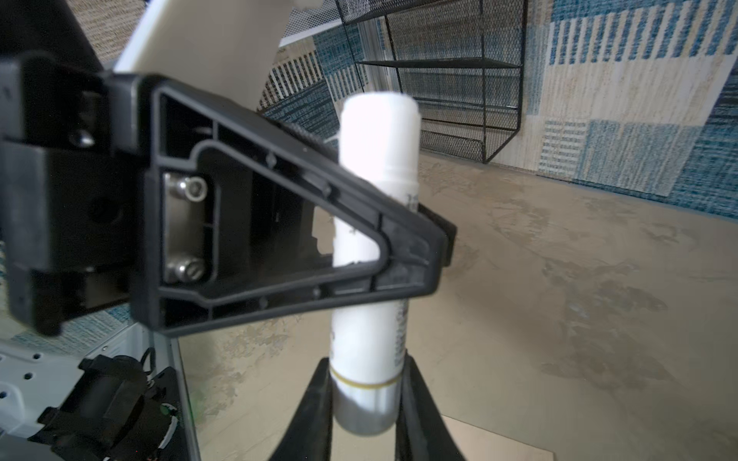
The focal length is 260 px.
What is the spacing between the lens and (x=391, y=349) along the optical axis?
0.077 m

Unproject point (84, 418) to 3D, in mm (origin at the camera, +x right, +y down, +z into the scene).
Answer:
(-291, 187, 269)

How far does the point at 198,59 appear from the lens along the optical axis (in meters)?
0.090

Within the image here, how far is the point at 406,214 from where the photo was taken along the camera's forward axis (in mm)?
60

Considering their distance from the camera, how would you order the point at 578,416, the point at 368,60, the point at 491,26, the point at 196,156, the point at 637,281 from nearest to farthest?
the point at 196,156, the point at 578,416, the point at 637,281, the point at 491,26, the point at 368,60

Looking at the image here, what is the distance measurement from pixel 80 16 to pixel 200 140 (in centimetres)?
59.4

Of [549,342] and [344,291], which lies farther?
[549,342]

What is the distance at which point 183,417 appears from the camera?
14.89 inches

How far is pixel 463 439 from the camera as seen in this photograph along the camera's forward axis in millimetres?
275

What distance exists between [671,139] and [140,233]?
63.1 centimetres

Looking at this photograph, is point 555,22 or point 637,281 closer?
point 637,281

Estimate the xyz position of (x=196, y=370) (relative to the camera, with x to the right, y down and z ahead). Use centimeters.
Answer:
(-28.0, 22.4, 43.2)

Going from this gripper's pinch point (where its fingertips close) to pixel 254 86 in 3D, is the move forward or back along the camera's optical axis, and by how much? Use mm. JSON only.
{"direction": "forward", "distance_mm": 19}

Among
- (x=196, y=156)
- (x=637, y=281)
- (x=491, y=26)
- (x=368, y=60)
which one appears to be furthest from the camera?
(x=368, y=60)

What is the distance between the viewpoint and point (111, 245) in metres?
0.068

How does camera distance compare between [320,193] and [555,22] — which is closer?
[320,193]

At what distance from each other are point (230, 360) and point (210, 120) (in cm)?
46.5

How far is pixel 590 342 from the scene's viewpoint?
12.02 inches

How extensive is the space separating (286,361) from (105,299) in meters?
0.370

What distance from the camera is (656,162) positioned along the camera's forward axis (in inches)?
16.45

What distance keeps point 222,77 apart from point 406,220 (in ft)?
0.302

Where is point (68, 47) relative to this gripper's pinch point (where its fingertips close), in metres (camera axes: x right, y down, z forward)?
(-0.120, -0.119, 0.012)

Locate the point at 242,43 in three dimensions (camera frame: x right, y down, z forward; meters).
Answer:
(-0.047, -0.065, 0.099)

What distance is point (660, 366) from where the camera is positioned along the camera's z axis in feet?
0.895

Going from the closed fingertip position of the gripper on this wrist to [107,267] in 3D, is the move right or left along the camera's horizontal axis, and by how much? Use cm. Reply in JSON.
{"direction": "left", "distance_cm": 7.0}

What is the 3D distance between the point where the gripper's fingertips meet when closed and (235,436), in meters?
0.364
